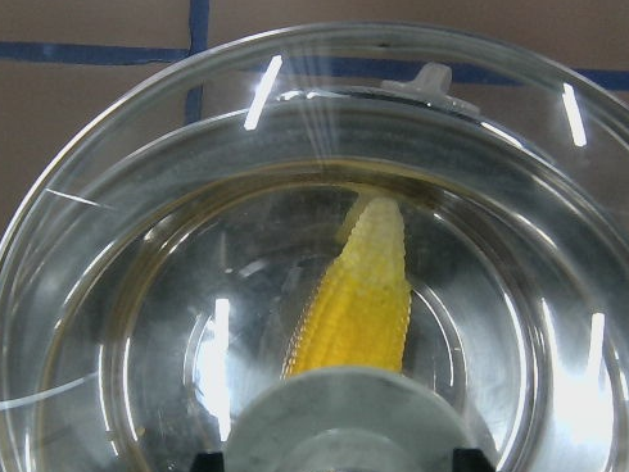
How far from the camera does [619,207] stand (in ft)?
1.032

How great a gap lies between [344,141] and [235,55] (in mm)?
57

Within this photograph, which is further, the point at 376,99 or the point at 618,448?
the point at 618,448

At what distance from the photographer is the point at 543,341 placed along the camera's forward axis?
252 millimetres

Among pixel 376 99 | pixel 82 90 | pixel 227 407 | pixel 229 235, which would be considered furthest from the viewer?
pixel 82 90

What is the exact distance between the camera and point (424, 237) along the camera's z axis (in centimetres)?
25.6

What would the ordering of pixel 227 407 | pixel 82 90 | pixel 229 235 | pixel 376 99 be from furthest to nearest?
1. pixel 82 90
2. pixel 227 407
3. pixel 229 235
4. pixel 376 99

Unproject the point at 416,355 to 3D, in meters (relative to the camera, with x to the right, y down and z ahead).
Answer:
(0.050, 0.058, 0.288)

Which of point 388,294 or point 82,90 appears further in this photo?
point 82,90

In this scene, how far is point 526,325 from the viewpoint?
25.7cm

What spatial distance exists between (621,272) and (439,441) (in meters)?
0.085

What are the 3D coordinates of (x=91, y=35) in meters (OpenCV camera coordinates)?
(-0.115, -0.104, 0.309)

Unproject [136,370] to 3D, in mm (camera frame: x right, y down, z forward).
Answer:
(-82, 62, 269)

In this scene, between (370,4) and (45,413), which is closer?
(45,413)

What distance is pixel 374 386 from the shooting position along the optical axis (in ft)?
0.524

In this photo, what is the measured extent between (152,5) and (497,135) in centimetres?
20.5

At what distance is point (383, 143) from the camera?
0.189m

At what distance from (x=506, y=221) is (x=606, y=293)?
39 millimetres

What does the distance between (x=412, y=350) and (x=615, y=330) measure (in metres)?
0.108

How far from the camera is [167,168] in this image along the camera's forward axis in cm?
19.1

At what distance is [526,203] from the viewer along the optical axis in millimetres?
192

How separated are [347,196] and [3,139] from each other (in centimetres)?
19.3

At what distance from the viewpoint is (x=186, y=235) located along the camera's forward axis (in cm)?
24.5
